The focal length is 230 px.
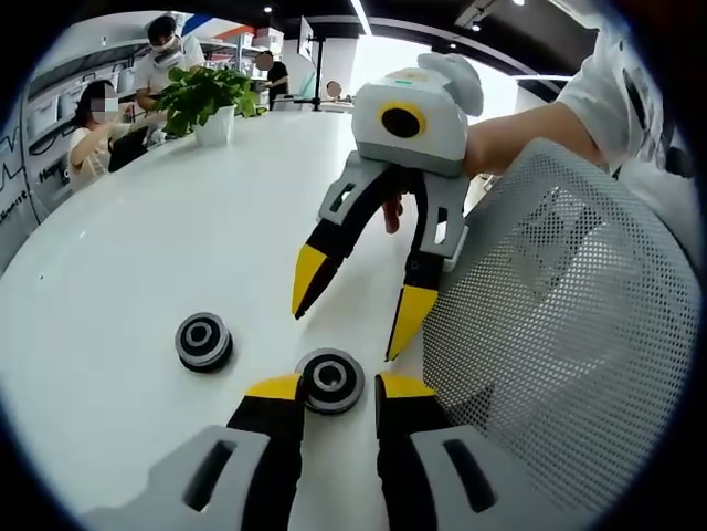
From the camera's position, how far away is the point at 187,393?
0.372 feet

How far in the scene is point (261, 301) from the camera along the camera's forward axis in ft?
0.598

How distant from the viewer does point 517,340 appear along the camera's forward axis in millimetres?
130

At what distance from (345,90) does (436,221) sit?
5.245 m

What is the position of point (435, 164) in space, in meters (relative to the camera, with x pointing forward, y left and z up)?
(0.135, -0.056, 0.069)

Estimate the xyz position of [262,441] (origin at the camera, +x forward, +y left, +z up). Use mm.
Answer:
(51, 26, -50)

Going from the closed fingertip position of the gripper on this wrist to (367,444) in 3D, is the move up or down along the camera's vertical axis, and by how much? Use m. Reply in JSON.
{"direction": "down", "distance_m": 0.046}

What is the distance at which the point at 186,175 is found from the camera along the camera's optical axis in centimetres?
38.6

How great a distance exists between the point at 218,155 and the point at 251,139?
0.579ft

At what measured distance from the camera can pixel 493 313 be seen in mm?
159

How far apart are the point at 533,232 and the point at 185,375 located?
0.285 m

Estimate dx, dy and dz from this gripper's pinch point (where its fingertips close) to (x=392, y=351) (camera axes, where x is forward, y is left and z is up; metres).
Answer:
(0.019, -0.022, 0.009)

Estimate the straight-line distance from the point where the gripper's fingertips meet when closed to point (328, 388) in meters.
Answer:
0.018

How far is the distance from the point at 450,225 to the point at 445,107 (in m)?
0.073

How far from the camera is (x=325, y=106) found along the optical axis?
2330mm

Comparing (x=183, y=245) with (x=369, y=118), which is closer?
(x=369, y=118)

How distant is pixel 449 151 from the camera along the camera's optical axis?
12.0cm

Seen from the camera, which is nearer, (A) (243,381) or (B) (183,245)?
(A) (243,381)

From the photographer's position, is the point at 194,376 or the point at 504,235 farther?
the point at 504,235

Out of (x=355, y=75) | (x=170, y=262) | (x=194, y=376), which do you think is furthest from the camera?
(x=355, y=75)

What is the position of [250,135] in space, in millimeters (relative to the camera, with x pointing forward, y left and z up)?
(676, 356, 474)

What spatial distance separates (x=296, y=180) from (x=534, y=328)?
15.09 inches

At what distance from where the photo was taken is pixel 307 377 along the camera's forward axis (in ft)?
0.409

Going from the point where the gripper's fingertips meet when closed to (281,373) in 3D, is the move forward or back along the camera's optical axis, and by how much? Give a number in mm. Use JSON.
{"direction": "forward", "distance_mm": 25}

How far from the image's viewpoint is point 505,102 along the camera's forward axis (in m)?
3.057

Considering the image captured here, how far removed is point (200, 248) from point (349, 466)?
246 millimetres

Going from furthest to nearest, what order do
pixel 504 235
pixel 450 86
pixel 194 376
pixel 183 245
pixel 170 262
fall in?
pixel 183 245
pixel 170 262
pixel 504 235
pixel 194 376
pixel 450 86
